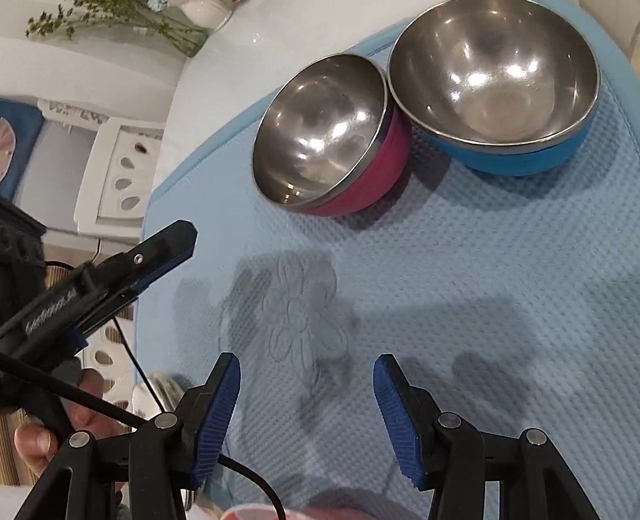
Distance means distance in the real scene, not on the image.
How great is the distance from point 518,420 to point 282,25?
1.858ft

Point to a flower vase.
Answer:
(200, 9)

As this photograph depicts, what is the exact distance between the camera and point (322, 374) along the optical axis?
22.3 centimetres

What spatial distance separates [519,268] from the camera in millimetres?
147

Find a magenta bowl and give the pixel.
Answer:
(325, 139)

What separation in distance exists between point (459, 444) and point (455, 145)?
123 millimetres

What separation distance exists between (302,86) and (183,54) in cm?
86.3

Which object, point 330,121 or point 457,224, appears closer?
point 457,224

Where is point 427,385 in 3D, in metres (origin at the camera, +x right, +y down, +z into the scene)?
(0.068, 0.076, 0.170)

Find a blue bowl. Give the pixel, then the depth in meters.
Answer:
(494, 79), 0.152 meters

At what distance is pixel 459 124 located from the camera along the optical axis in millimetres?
163

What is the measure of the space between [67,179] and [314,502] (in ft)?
4.305

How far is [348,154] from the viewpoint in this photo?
0.220 meters

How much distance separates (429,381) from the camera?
17.0cm

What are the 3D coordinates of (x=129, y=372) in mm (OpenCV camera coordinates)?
(-442, 256, 578)

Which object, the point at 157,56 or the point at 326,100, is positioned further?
the point at 157,56

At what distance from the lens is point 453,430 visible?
6.7cm

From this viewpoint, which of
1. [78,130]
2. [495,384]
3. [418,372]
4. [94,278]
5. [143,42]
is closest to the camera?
[94,278]

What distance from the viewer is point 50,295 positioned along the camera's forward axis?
0.096m

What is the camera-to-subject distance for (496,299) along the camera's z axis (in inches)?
6.03
